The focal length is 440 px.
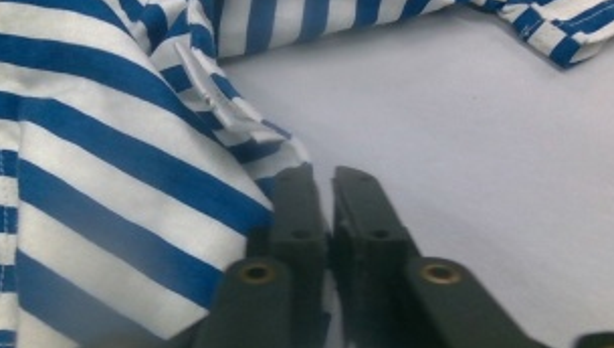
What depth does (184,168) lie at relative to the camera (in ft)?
0.353

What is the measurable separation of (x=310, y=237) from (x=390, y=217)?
0.64 inches

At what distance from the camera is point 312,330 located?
0.076 meters

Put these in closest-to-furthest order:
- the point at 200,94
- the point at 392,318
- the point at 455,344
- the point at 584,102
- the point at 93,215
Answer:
the point at 455,344 → the point at 392,318 → the point at 93,215 → the point at 200,94 → the point at 584,102

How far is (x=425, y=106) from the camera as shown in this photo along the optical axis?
0.498 feet

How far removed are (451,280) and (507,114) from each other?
0.101 metres

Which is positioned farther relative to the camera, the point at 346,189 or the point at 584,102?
the point at 584,102

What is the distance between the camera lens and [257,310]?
0.060 metres

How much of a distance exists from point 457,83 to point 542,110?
2.9cm

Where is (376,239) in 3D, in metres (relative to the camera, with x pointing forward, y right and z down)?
(0.075, 0.012, 0.011)

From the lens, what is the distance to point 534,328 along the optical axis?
118mm

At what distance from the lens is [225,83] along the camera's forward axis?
0.127 metres

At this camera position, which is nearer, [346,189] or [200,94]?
[346,189]

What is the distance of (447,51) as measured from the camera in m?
0.164

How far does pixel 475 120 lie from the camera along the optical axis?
150 mm

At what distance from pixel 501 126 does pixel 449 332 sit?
0.109 meters

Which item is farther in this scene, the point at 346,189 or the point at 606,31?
the point at 606,31

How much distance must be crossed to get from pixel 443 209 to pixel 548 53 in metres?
0.078

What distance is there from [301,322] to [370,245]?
0.018 meters

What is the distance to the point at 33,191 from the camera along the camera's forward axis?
0.326 feet

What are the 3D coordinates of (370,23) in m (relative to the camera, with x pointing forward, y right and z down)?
(0.168, 0.024, -0.057)

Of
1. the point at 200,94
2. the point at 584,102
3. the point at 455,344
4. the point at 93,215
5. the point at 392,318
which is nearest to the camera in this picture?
the point at 455,344

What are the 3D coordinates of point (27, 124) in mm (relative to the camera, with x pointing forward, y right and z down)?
(111, -74, -13)
